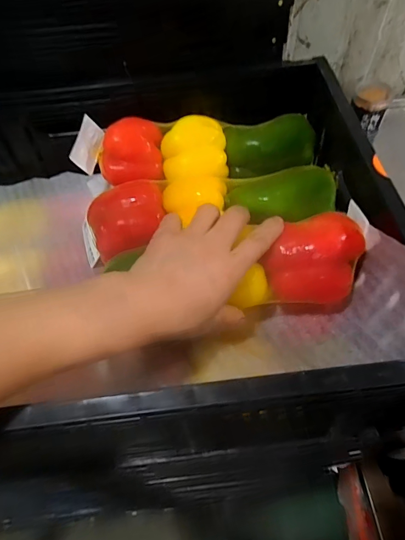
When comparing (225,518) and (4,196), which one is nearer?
(4,196)

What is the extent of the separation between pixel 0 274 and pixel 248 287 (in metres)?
0.308

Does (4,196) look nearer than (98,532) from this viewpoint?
Yes

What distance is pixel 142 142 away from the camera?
1.475ft

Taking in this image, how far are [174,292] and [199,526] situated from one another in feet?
3.668

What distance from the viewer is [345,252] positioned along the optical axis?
35.1 cm

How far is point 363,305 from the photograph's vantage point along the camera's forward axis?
37.1 cm

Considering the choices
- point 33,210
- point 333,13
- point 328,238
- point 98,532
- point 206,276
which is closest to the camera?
point 206,276

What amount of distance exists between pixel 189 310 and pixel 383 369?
13.8cm

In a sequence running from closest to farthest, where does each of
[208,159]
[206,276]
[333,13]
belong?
[206,276]
[208,159]
[333,13]

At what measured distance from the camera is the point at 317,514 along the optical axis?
44.29 inches

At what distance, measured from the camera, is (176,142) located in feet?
1.510

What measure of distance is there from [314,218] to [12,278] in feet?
1.164

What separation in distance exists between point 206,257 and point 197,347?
0.431 ft

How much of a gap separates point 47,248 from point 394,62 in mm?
883

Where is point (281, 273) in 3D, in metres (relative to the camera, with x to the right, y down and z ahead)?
(0.075, 0.003, 0.361)

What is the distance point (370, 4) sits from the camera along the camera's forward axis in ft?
2.575

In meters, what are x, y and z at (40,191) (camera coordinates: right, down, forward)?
(-0.219, -0.106, 0.516)

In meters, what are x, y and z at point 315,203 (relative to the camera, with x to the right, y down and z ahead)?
(0.120, -0.071, 0.405)

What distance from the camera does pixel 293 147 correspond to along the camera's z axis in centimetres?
46.2

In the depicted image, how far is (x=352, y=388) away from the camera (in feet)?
0.807

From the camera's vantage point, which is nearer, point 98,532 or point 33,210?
point 33,210

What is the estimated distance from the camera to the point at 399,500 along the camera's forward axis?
952 millimetres
